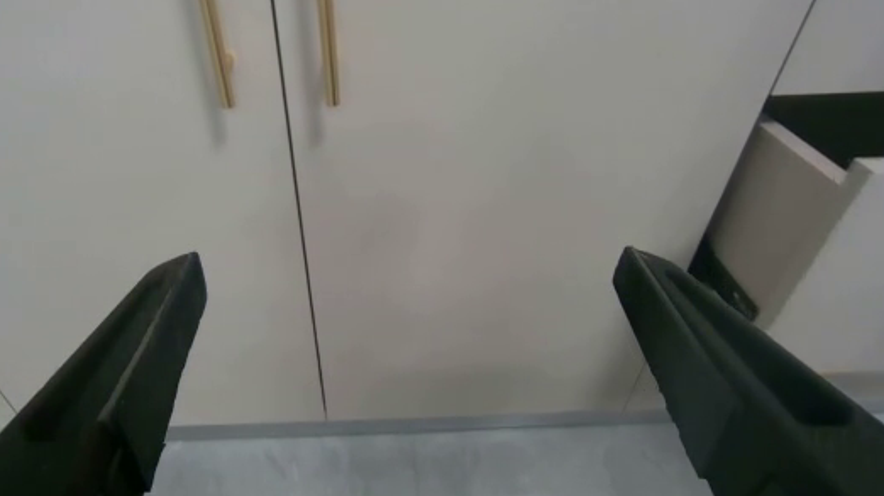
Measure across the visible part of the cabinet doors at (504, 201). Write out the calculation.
Actual size ≈ 37.1 cm
Edges: (305, 201), (717, 201)
Size in the image = 717 - 305 = 412 px
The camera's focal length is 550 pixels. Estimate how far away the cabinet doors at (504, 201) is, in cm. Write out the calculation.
Depth = focal length * actual size / size in the image = 550 * 37.1 / 412 = 49.5 cm
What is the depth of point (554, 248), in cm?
52.3
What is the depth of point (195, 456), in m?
0.77
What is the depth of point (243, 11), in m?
0.37
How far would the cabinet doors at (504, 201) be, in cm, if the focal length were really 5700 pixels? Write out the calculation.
Depth = focal length * actual size / size in the image = 5700 * 37.1 / 412 = 513.3 cm
